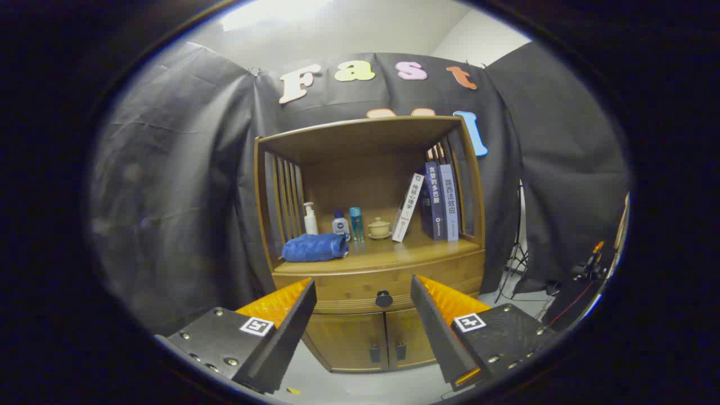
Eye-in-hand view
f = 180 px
Q: For my depth test, please say which of the white pump bottle at x=310, y=218 and the spot at pixel x=257, y=190 is the farther object.
Options: the white pump bottle at x=310, y=218 | the spot at pixel x=257, y=190
A: the white pump bottle at x=310, y=218
Q: Measure the straight-line distance from the white pump bottle at x=310, y=218 to the lidded cup at x=379, y=228.
Options: 518 mm | 253 mm
A: 253 mm
Q: For the log: distance between the spot at pixel x=310, y=178 and the spot at pixel x=257, y=190?
Options: 366 mm | 201 mm | 111 mm | 664 mm
A: 366 mm
Q: I need to know which of the lidded cup at x=379, y=228 and the spot at pixel x=414, y=169 is farther from the camera.
Options: the lidded cup at x=379, y=228 | the spot at pixel x=414, y=169
A: the spot at pixel x=414, y=169
